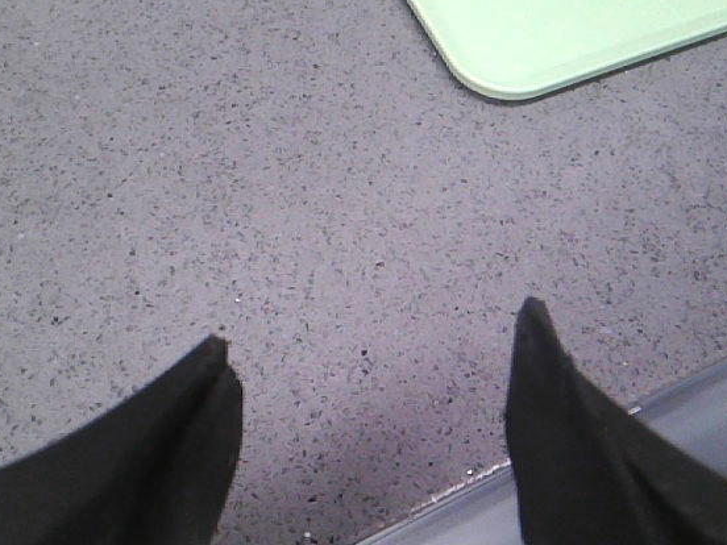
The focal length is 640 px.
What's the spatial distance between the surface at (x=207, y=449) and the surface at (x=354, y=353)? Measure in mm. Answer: Roughly 172mm in a straight line.
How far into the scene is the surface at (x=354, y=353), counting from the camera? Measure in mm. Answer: 269mm or so.
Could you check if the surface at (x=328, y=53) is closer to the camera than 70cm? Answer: yes
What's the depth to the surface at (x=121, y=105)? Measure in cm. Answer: Around 32.5cm.
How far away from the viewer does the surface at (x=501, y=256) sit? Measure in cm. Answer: Roughly 28.9cm.
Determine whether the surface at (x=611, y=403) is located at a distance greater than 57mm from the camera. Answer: yes
